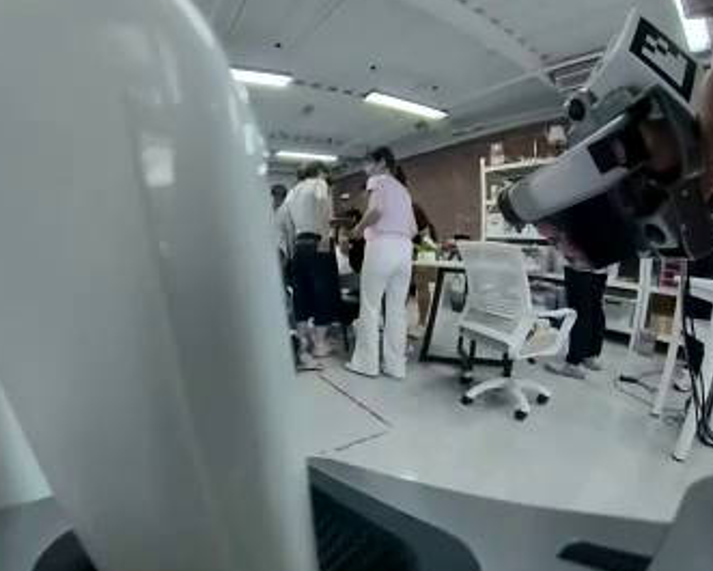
Q1. Figure out the depth difference between the spot at pixel column 425, row 158 and the closer spot at pixel column 502, row 102
A. 1.11 m
B. 2.23 m
A1. A.

Q2. Give me the range from the camera to the spot at pixel column 360, row 141.
A. 7.30 m
B. 3.66 m
C. 5.17 m
A2. C.

Q3. Along the viewing direction, how far away is the spot at pixel column 246, row 44?
A. 1.28 m
B. 2.60 m
C. 0.63 m
D. 5.27 m
A3. B.

Q4. Determine whether the spot at pixel column 326, row 98 is located at a distance greater than 2 m from the camera.
A. Yes
B. No
A4. A.

